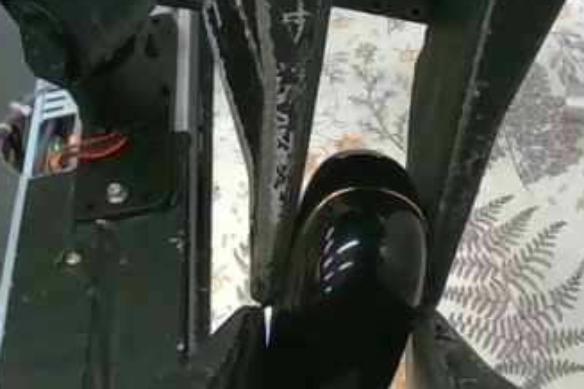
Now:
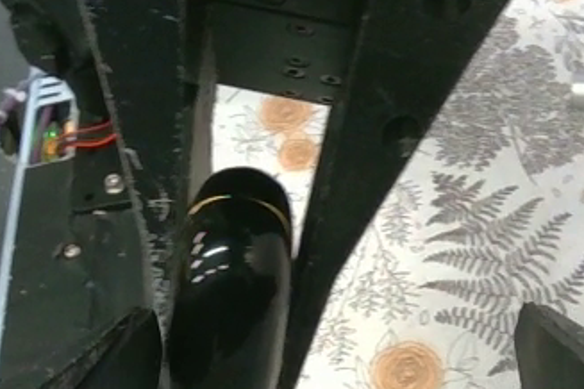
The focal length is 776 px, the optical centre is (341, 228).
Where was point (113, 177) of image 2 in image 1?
[115, 187]
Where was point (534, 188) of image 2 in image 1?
[530, 197]
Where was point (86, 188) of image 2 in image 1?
[88, 198]
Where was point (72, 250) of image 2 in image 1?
[73, 258]
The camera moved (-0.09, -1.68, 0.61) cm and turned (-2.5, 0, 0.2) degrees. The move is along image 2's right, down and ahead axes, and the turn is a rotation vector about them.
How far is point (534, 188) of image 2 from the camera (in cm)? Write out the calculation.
In image 1: (530, 197)
Lens distortion: small
Corrected for the turn = (530, 197) rotated by (2.5, 0, -0.2) degrees = (530, 162)
Parallax in y = 162 − 188 = -26 px
Pixels from centre = 162 − 228 = -66 px
Depth = (focal length × move down − pixels from centre × move ahead) ÷ parallax = (776 × (-1.68) − (-66) × 0.61) ÷ (-26) = (-1303.68 − (-40.26)) ÷ (-26) = -1263.42 ÷ (-26) = 48.6 cm
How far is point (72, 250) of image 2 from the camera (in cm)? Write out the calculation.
In image 1: (73, 258)
Lens distortion: small
Corrected for the turn = (73, 258) rotated by (2.5, 0, -0.2) degrees = (73, 225)
Parallax in y = 225 − 250 = -25 px
Pixels from centre = 225 − 228 = -3 px
Depth = (focal length × move down − pixels from centre × move ahead) ÷ parallax = (776 × (-1.68) − (-3) × 0.61) ÷ (-25) = (-1303.68 − (-1.83)) ÷ (-25) = -1301.85 ÷ (-25) = 52.1 cm
